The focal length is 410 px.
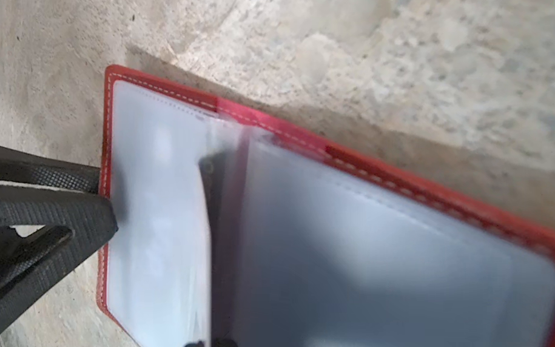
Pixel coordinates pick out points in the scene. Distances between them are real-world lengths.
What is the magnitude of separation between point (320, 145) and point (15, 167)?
0.421 ft

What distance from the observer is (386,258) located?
0.090 metres

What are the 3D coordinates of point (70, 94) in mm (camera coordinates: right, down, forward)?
(-111, -39, 200)

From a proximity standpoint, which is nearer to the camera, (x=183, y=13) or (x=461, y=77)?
(x=461, y=77)

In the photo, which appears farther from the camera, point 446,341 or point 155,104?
point 155,104

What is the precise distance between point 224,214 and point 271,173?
0.023m

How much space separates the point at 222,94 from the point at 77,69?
11.1 centimetres

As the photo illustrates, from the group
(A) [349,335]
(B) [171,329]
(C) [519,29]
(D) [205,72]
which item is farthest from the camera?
(B) [171,329]

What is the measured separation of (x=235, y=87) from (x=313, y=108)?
0.092 feet

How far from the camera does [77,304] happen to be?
226 millimetres

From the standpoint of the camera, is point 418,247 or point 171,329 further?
point 171,329

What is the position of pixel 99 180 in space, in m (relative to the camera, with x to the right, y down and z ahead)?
(-0.080, 0.003, 0.174)

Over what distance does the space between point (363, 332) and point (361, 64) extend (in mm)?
54

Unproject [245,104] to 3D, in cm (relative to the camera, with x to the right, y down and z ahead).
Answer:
(-1.0, -1.8, 11.4)

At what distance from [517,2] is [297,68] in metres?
0.046

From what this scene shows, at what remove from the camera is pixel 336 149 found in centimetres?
9.8

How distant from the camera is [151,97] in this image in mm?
142

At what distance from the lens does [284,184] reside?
10.6cm

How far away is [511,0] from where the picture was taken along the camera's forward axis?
73 millimetres

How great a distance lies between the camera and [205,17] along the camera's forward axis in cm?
12.2

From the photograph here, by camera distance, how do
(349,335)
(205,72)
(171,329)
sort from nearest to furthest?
(349,335)
(205,72)
(171,329)

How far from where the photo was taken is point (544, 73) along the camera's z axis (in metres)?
0.072

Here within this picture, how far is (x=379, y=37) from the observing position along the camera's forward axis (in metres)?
0.088
